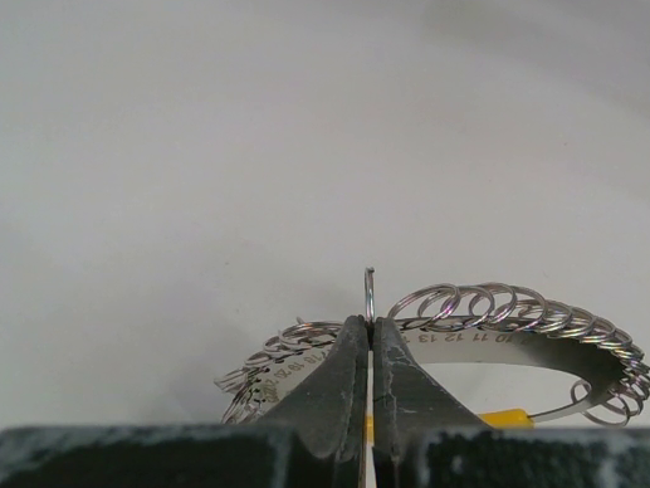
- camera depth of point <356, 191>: 0.35 m
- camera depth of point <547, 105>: 0.39 m
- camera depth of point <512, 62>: 0.42 m
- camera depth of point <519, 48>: 0.43 m
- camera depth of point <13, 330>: 0.32 m
